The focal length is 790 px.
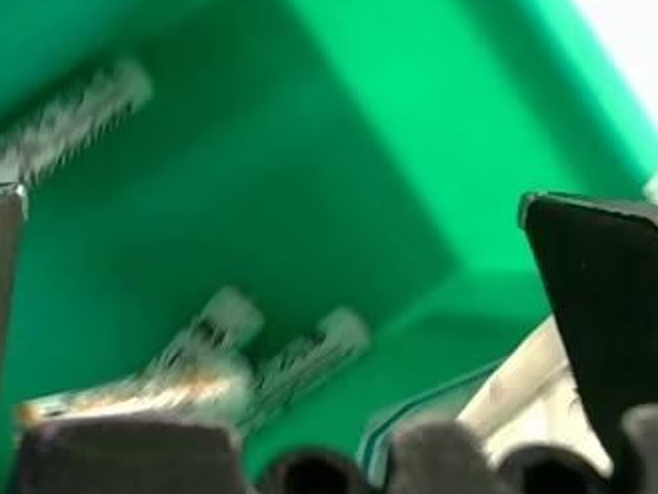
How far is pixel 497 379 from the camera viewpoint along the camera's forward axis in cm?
13.5

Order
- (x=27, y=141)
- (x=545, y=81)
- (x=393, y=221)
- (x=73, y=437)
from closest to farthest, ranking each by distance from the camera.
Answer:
1. (x=73, y=437)
2. (x=545, y=81)
3. (x=27, y=141)
4. (x=393, y=221)

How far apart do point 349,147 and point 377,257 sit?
0.102ft

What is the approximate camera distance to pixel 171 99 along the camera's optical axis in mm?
204

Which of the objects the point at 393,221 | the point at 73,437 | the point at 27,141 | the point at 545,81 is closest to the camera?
the point at 73,437

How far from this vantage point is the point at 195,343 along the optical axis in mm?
200

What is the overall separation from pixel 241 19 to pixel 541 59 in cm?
9.2

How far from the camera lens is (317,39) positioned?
8.54 inches

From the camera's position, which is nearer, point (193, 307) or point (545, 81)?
point (545, 81)

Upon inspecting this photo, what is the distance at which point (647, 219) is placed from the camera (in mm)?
83

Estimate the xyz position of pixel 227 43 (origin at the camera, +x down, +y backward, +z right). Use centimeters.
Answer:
(-5.5, -20.9, -2.7)

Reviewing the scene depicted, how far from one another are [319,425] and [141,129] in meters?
0.087

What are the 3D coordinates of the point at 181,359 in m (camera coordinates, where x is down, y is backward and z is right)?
(0.028, -0.198, -0.037)

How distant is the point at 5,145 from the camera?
18.6 cm

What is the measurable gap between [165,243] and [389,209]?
63 millimetres

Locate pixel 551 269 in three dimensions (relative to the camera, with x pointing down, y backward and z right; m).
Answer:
(0.003, -0.102, 0.027)

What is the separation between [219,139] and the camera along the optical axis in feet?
0.680

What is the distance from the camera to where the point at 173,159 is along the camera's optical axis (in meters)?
0.203

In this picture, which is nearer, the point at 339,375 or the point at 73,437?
the point at 73,437

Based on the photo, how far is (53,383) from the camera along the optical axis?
0.188m

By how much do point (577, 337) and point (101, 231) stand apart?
0.428 feet

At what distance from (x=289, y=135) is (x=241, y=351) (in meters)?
0.059

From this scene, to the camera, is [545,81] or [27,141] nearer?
[545,81]
